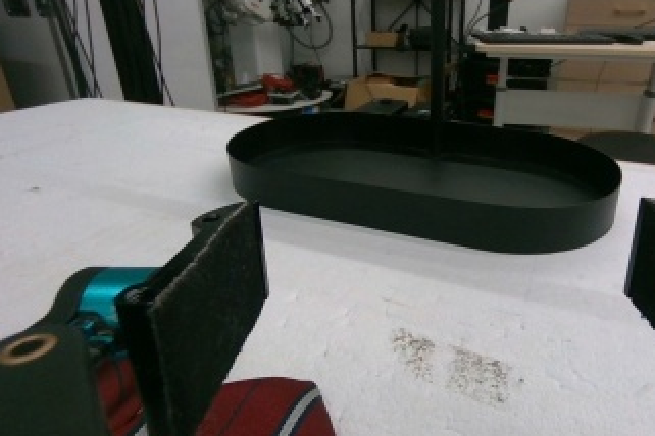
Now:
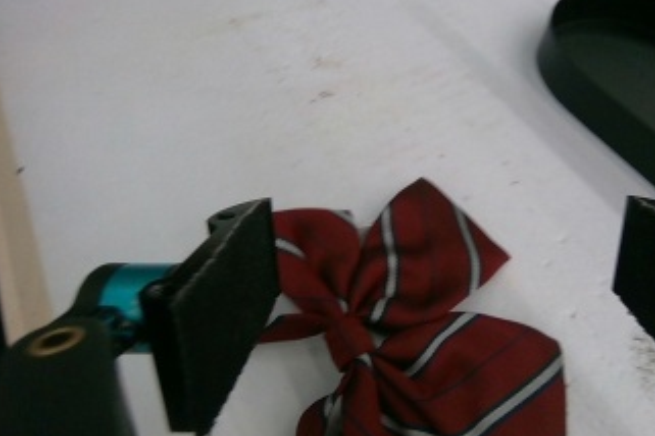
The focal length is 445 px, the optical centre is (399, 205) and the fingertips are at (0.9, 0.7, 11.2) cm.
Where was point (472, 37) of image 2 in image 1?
[164, 192]
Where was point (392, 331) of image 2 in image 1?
out of view
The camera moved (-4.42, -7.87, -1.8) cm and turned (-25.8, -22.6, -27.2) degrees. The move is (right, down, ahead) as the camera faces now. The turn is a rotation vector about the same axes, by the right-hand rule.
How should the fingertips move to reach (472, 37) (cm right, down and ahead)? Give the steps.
In image 1: (164, 192)
Lens distortion: small
Without the rotation = (164, 192) rotated by (25.8, 22.6, 27.2) degrees = (416, -82)
Shift in y = -82 - 37 = -119 px
Pixels from centre = -82 - 205 = -287 px
Depth = (focal length * move down - pixels from centre * move ahead) / shift = (445 * (-7.87) - (-287) * (-1.8)) / (-119) = (-3502.15 - 516.6) / (-119) = -4018.75 / (-119) = 33.8 cm
Right of the camera = (x - centre x) * depth / focal length = (472 - 399) * 33.8 / 445 = 5.5 cm
Down from the camera = (y - centre y) * depth / focal length = (37 - 205) * 33.8 / 445 = -12.8 cm
Offset = (right, down, depth) - fingertips = (5.5, -12.8, 33.8) - (0.9, 0.7, 11.2) = (4.6, -13.5, 22.6) cm
If I closed now, would that point be between the fingertips? no
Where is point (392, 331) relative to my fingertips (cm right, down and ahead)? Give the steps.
In image 1: out of view, so can't triangulate
Depth by eye ≈ 18.7 cm
Right of the camera = (x - centre x) * depth / focal length = (392 - 399) * 18.7 / 445 = -0.3 cm
Down from the camera = (y - centre y) * depth / focal length = (331 - 205) * 18.7 / 445 = 5.3 cm
Offset = (right, down, depth) - fingertips = (-0.3, 5.3, 18.7) - (0.9, 0.7, 11.2) = (-1.2, 4.6, 7.5) cm
If I closed now, would that point be between the fingertips? no
